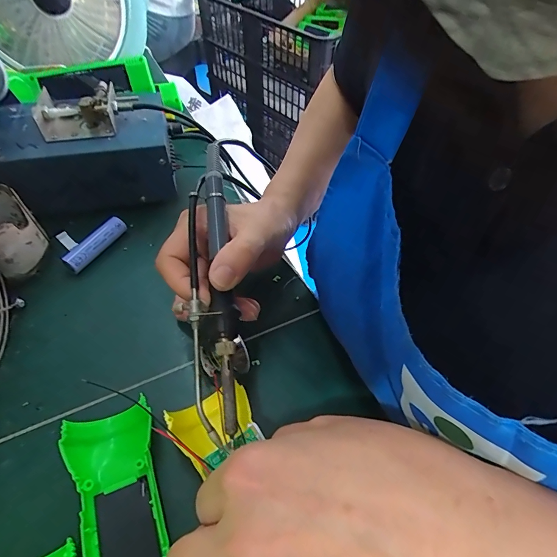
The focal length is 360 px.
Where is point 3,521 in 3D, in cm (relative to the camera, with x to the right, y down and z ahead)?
(-16.4, 14.5, 21.5)

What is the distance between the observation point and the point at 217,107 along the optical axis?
749 millimetres

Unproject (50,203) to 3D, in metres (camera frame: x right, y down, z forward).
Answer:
(-0.217, -0.072, 0.343)

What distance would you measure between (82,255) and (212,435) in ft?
0.692

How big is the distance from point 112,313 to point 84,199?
12.5 centimetres

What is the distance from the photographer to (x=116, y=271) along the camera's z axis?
33.8cm

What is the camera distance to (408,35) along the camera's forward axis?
159 mm

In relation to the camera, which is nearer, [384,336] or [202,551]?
[202,551]

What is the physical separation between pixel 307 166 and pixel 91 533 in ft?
1.001

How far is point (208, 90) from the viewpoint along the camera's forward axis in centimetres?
144.3

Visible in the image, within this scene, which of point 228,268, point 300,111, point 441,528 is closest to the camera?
point 441,528

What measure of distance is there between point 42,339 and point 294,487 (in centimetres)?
24.8

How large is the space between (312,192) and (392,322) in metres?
0.186

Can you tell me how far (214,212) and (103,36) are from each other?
19.13 inches

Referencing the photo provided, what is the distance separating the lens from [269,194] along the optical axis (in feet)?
0.993

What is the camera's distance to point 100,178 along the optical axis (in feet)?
1.131

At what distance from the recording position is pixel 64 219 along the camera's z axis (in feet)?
1.171

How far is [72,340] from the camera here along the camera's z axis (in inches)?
11.42

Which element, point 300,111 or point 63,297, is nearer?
point 63,297

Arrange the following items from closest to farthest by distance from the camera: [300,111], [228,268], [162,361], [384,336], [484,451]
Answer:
[484,451] → [384,336] → [228,268] → [162,361] → [300,111]

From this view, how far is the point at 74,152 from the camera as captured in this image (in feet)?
1.052

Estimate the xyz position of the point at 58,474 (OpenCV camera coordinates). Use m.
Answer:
(-0.140, 0.125, 0.230)

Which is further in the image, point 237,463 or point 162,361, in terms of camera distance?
point 162,361
